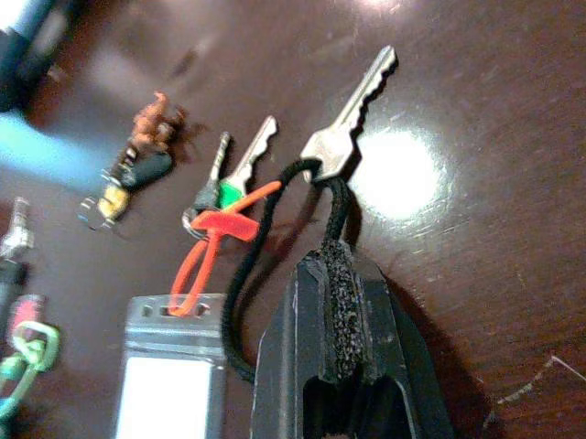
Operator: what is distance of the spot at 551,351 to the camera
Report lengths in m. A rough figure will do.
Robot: 0.08
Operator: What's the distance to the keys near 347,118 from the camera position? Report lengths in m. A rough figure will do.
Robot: 0.12
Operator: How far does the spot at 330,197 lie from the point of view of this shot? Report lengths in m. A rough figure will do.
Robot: 0.12
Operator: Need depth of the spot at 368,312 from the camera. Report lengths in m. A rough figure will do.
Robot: 0.08
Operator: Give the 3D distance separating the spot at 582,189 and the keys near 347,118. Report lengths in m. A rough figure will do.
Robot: 0.07
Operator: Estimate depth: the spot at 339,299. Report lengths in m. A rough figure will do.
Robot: 0.08
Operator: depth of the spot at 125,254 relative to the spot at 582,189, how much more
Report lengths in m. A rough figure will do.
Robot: 0.10
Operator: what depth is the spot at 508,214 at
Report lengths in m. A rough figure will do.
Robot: 0.09
